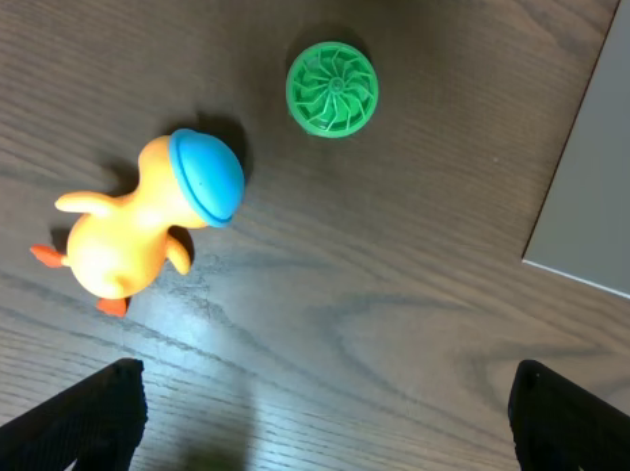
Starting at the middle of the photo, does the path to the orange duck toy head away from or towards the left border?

towards

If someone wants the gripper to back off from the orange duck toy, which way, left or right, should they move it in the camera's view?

right

